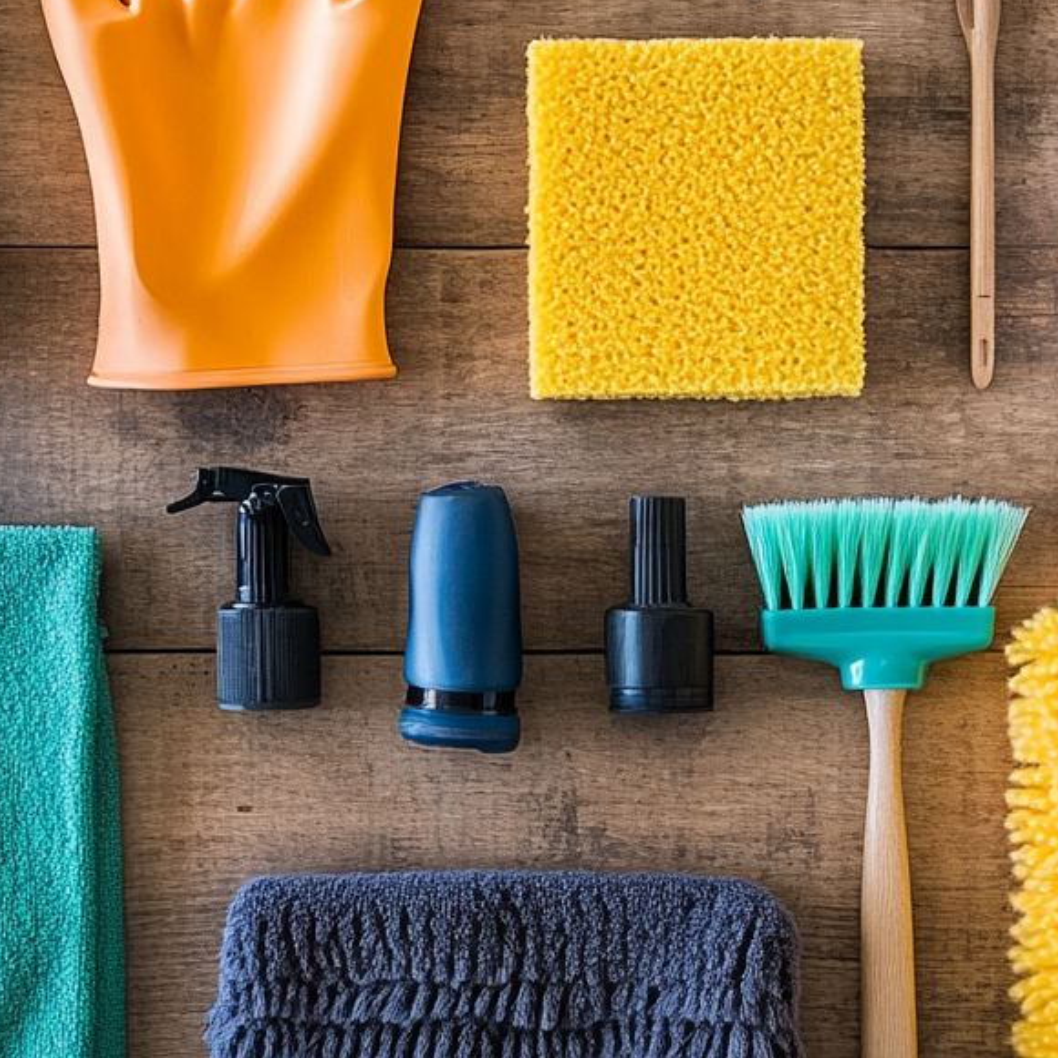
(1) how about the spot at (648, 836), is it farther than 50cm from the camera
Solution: yes
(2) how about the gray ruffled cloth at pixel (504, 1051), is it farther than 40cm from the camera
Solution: yes
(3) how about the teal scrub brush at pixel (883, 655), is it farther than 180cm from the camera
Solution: no
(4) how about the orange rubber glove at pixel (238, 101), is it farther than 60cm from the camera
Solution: yes
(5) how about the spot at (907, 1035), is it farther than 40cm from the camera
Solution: yes
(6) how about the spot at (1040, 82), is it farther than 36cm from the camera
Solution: yes
